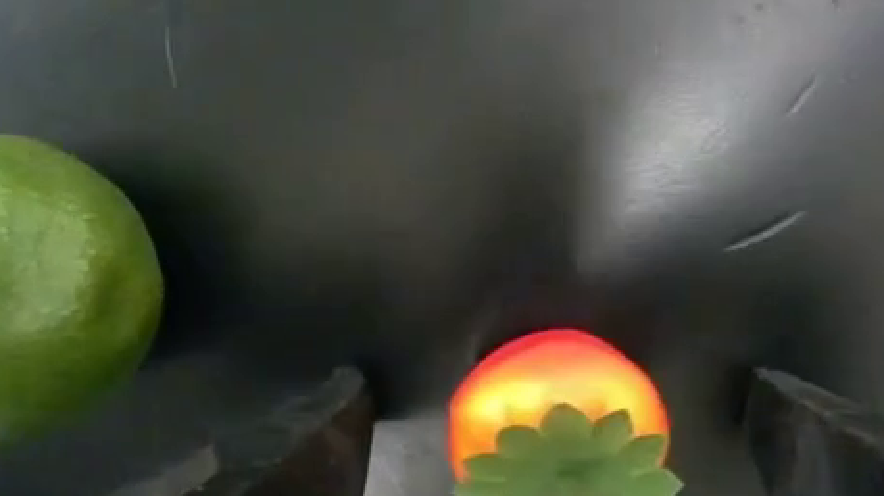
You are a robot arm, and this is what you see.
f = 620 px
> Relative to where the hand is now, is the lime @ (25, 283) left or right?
left
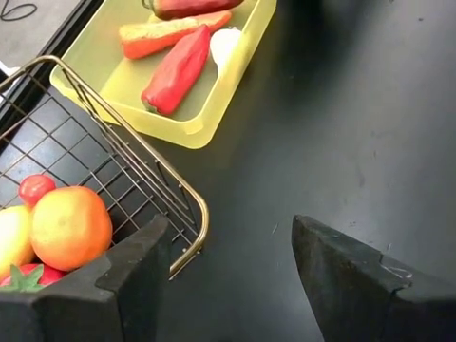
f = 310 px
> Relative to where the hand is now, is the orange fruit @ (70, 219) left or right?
left
